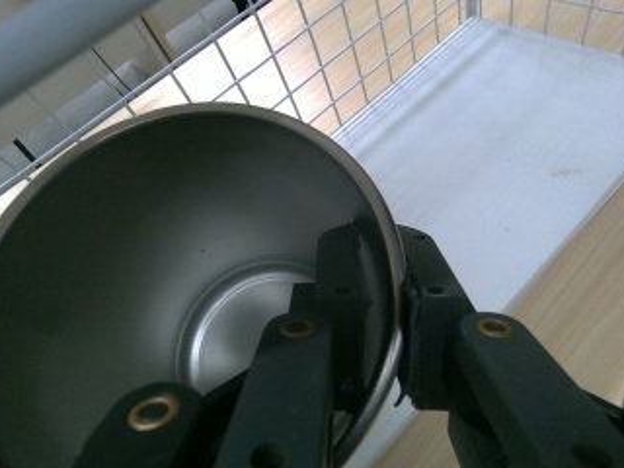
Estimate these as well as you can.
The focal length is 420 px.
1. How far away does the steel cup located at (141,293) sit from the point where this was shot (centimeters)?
15.5 centimeters.
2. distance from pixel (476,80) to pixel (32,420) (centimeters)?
27.7 centimeters.
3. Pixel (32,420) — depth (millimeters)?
98 millimeters.
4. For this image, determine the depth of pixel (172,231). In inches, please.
6.1 inches.
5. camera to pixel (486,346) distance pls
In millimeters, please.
65 millimeters.
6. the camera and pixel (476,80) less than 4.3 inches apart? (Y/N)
N.
